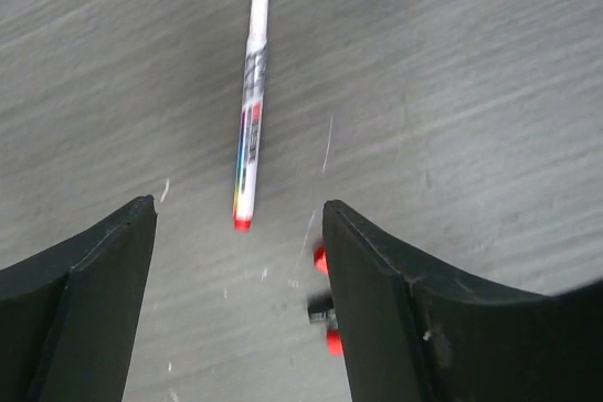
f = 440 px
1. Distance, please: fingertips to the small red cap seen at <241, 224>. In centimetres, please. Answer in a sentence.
The separation between the fingertips and the small red cap seen at <241, 224> measures 8.3 centimetres.
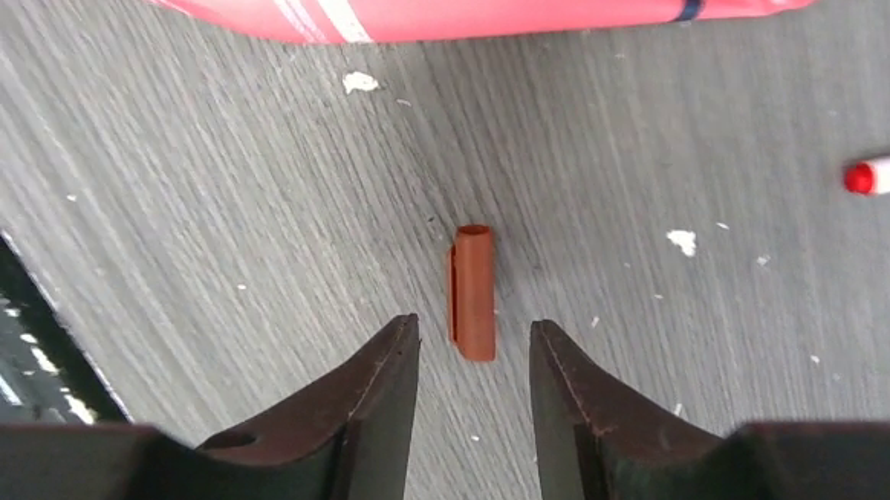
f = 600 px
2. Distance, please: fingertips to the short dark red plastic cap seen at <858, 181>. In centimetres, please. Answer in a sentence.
The separation between the fingertips and the short dark red plastic cap seen at <858, 181> measures 12.2 centimetres.
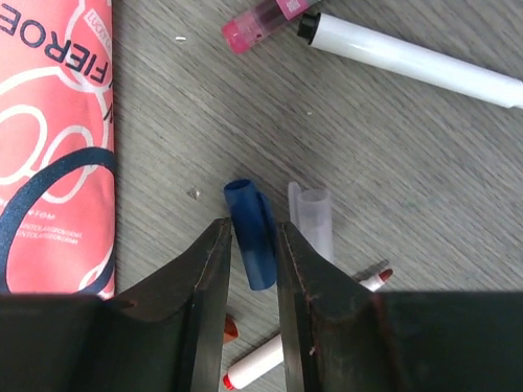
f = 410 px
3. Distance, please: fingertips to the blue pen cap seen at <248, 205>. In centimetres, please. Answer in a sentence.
The separation between the fingertips and the blue pen cap seen at <248, 205> measures 1.1 centimetres.
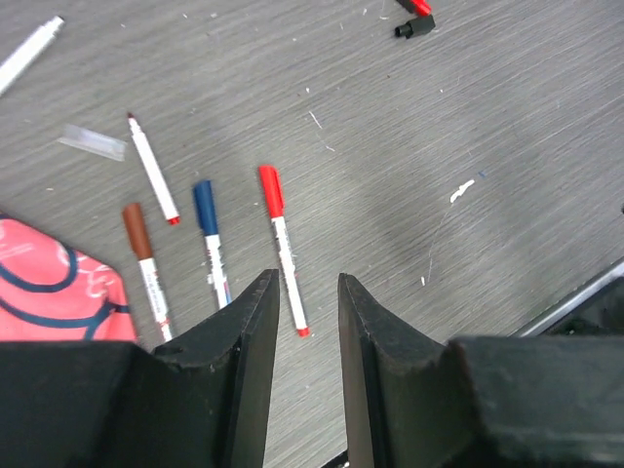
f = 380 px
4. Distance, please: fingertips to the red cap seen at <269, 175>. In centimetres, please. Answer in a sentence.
The separation between the fingertips and the red cap seen at <269, 175> measures 16.6 centimetres.
